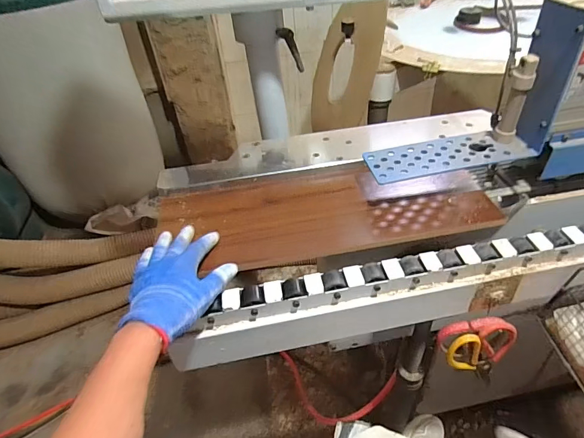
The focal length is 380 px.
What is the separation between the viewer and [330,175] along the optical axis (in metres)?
0.59

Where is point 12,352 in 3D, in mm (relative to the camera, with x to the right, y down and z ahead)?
(-1030, 495, 1453)

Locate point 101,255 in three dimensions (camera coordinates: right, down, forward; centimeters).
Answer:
(-74.4, 14.4, 152.2)

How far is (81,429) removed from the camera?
0.31m

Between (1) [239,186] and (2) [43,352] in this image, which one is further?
(2) [43,352]

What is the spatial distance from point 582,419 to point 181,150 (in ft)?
7.38

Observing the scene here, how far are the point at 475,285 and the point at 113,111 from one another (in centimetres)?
161.3

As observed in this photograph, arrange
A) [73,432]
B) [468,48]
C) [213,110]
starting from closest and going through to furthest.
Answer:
[73,432] → [468,48] → [213,110]

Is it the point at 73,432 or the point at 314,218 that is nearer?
the point at 73,432

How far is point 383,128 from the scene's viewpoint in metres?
0.67

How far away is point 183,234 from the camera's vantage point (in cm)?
49.1

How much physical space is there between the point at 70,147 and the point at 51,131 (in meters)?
0.10

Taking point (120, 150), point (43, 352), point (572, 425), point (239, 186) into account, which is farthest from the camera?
point (120, 150)

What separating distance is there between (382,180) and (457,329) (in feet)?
0.79

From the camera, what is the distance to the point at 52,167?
5.560 ft

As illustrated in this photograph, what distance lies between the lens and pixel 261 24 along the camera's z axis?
63.9 cm

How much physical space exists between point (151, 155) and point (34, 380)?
104.2 centimetres

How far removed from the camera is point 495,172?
0.58 meters

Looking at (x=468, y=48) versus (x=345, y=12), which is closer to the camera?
(x=468, y=48)

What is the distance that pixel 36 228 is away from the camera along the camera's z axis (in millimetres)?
1801

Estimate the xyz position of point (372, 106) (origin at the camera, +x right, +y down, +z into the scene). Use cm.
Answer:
(24.1, -33.6, 111.3)

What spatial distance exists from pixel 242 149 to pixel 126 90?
1296 millimetres

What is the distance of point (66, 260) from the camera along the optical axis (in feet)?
4.92
